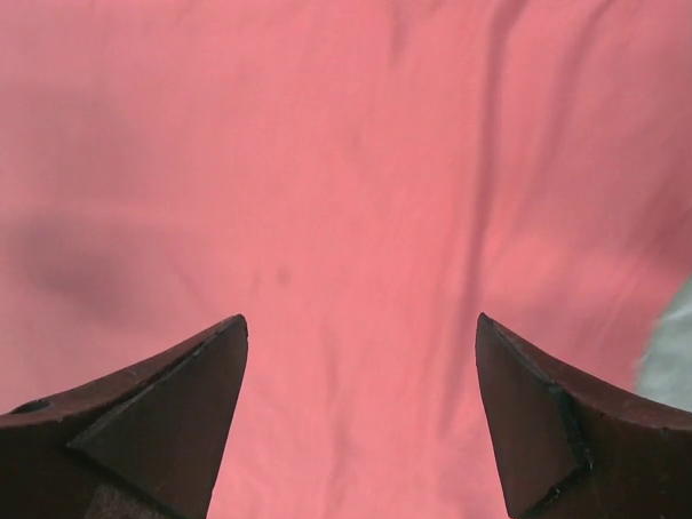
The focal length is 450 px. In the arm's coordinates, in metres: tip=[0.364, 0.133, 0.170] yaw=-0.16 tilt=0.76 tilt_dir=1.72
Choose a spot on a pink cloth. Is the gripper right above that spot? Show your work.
Pink cloth: pixel (359, 174)
Where the gripper would land: (437, 264)
Error right in the picture ≈ -0.054 m
Error up in the picture ≈ 0.059 m
Picture right, in the arm's axes = (cos(yaw), sin(yaw)) = (cos(-0.16), sin(-0.16)) = (0.987, -0.159)
Picture up, in the arm's axes = (-sin(yaw), cos(yaw)) = (0.159, 0.987)
Move = error right × picture right + error up × picture up = -0.054 × (0.987, -0.159) + 0.059 × (0.159, 0.987) = (-0.044, 0.067) m
Target = tip + move = (0.364, 0.133) + (-0.044, 0.067) = (0.320, 0.200) m
Distance to move = √((-0.044)² + 0.067²) = 0.080 m
Lined up (within 0.02 m)? 0.080 ≥ 0.02, so no
